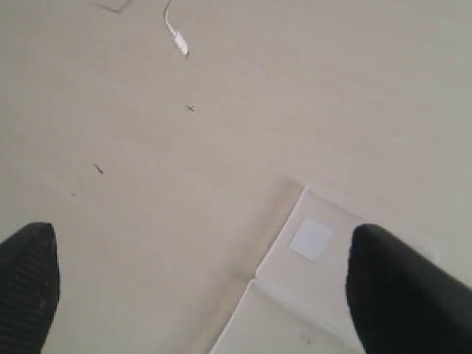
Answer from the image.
The distance separating the case near (x=282, y=265) from the fingertips is 287mm.
